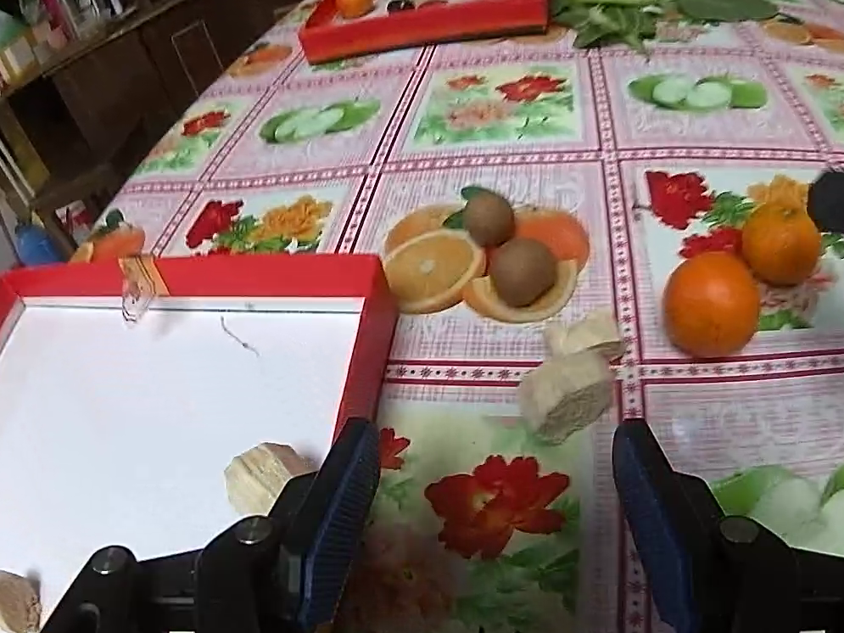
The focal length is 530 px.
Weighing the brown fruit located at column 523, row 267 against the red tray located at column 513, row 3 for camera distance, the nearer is the brown fruit.
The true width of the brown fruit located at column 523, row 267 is 2.5 centimetres.
